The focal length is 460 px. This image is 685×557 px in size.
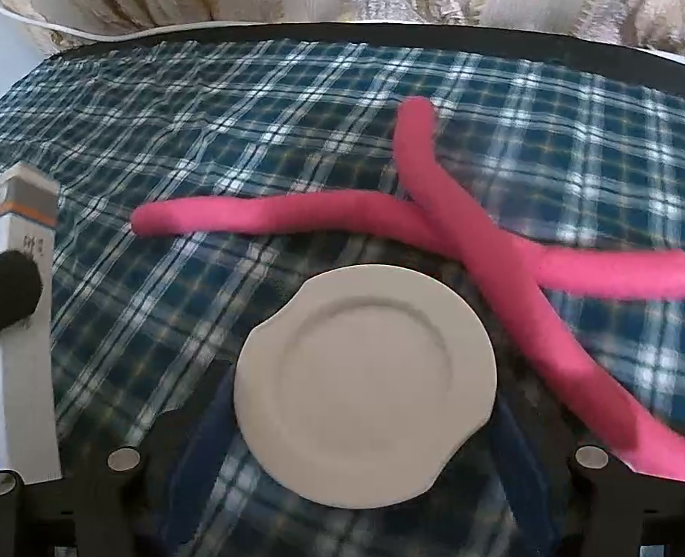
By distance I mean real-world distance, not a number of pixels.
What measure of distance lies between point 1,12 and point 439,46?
0.48 meters

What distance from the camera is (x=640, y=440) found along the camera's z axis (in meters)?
0.10

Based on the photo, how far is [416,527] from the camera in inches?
4.40

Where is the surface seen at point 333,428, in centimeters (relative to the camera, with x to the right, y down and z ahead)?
(-0.2, 3.5, 10.4)

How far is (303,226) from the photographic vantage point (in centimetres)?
17.7

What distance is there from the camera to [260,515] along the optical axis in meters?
0.12

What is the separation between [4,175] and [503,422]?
15.8cm

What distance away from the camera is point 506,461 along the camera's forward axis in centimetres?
9.1

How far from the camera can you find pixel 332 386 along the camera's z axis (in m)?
0.11

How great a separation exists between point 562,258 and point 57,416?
196mm

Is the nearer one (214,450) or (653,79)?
(214,450)

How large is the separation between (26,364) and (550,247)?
164 mm

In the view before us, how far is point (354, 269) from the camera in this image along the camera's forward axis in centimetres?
12.7

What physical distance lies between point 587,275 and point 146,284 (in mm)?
171

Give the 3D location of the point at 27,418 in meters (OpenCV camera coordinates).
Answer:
(-0.086, 0.040, 0.100)

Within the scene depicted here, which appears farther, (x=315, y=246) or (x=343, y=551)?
(x=315, y=246)

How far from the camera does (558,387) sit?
11.6 centimetres

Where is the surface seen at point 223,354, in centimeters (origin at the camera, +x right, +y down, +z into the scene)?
(-4.2, 2.7, 15.8)

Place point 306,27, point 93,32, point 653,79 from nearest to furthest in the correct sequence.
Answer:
point 653,79, point 306,27, point 93,32

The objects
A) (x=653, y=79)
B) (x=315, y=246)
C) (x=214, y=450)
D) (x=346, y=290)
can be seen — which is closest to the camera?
(x=214, y=450)

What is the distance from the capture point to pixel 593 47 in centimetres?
23.0

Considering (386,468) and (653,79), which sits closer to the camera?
(386,468)

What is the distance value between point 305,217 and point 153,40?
1.044 feet
